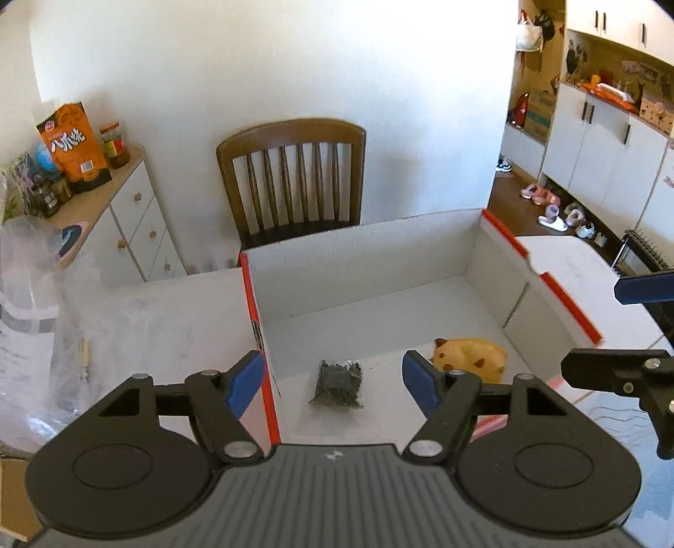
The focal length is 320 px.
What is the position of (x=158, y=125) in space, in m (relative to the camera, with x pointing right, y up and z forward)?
(-0.535, 0.473, 0.769)

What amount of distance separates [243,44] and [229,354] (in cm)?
82.5

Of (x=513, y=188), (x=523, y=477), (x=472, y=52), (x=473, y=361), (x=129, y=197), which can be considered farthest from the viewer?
(x=513, y=188)

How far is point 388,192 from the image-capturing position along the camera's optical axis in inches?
43.87

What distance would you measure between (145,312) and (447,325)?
0.39 meters

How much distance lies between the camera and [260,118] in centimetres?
84.2

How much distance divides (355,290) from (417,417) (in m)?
0.16

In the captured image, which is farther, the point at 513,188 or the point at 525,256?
the point at 513,188

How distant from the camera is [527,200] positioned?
2.06 metres

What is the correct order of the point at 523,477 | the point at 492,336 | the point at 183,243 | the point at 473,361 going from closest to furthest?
1. the point at 523,477
2. the point at 473,361
3. the point at 492,336
4. the point at 183,243

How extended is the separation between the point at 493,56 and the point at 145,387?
1.23 m

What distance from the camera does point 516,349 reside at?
317 mm

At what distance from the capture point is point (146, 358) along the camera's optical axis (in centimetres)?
32.2

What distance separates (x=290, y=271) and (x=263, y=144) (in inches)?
27.36

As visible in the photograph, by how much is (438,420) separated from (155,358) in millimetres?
351

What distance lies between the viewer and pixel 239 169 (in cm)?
91.2

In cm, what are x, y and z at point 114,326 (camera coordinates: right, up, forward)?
(-29.4, -6.1, 34.5)

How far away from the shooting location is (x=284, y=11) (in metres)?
0.62

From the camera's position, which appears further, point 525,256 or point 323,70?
point 323,70

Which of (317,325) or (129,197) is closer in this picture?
(317,325)

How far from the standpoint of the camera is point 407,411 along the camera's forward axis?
0.909ft

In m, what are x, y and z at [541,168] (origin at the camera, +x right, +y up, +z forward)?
(1.697, 0.916, 2.052)

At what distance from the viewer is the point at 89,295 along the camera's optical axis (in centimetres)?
34.6
